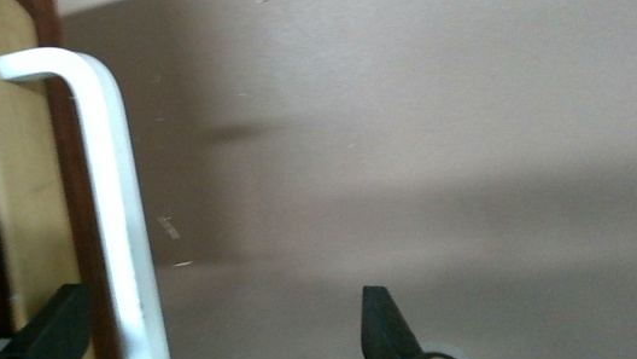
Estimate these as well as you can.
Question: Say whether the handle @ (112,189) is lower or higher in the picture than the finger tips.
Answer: higher

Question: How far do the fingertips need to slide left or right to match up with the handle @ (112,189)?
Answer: left by 3.1cm

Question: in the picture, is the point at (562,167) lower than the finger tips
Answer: no

